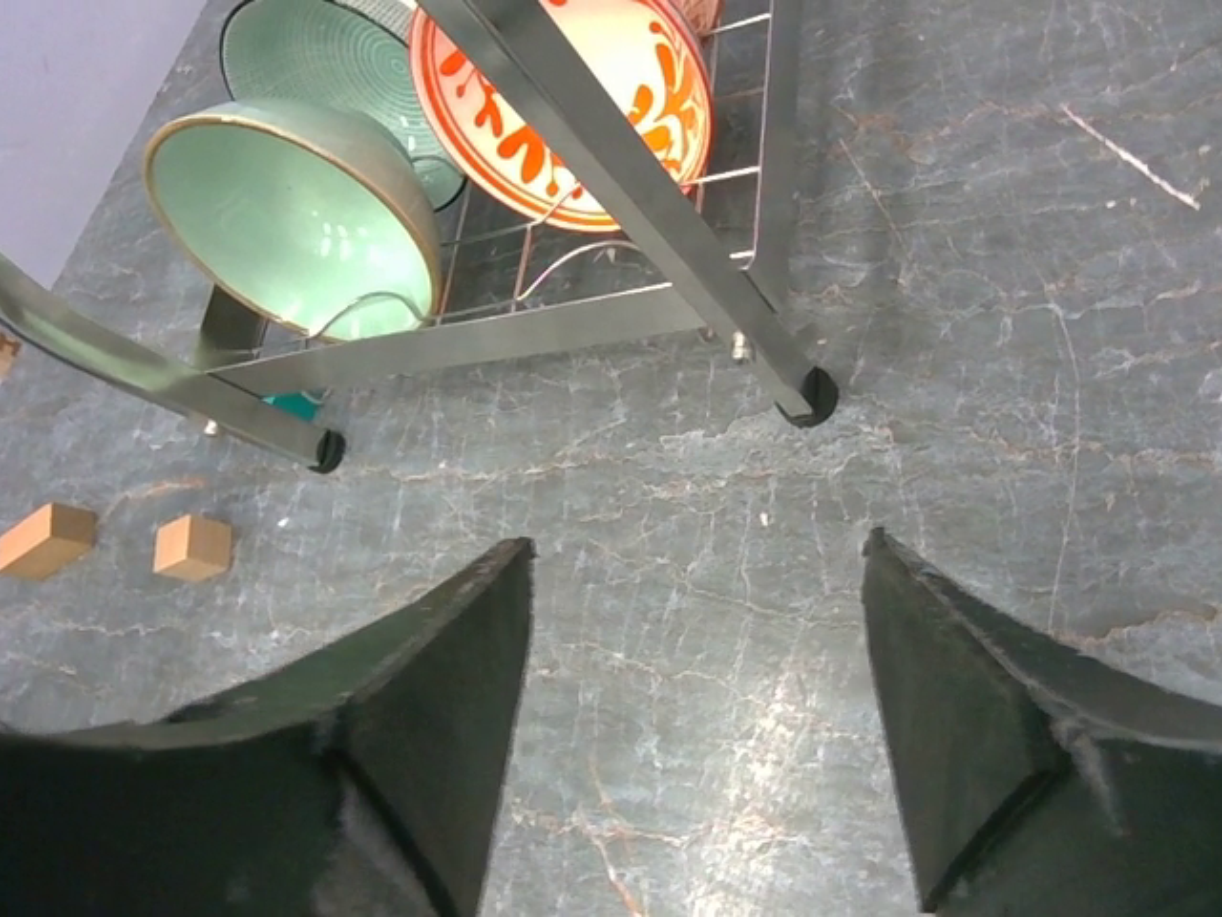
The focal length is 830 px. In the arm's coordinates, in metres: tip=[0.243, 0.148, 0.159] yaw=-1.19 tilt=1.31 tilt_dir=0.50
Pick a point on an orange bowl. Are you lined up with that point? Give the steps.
Orange bowl: at (667, 71)
Going straight down, the gripper lands at: (890, 669)
Offset right in the image ≈ -0.052 m
Offset up in the image ≈ 0.227 m
Image right, in the arm's axes = (cos(yaw), sin(yaw)) = (cos(-1.19), sin(-1.19)) = (0.372, -0.928)
Image up, in the arm's axes = (-sin(yaw), cos(yaw)) = (0.928, 0.372)
Move = offset right * image right + offset up * image up = -0.052 * (0.372, -0.928) + 0.227 * (0.928, 0.372) = (0.191, 0.133) m
New position = tip + move = (0.243, 0.148) + (0.191, 0.133) = (0.434, 0.281) m
Distance to move = sqrt(0.191^2 + 0.133^2) = 0.233 m
Lined up (within 0.02 m)? 0.233 >= 0.02, so no
